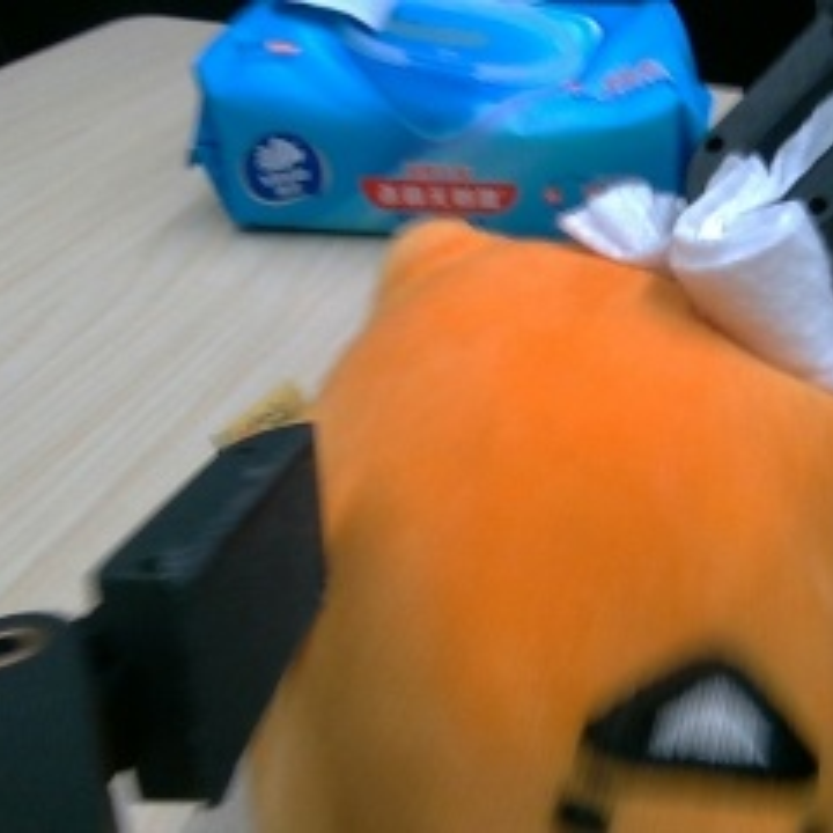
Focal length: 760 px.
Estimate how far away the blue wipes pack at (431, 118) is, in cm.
29.1
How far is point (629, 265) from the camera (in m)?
0.126
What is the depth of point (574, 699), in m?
0.075
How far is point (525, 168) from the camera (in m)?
0.285
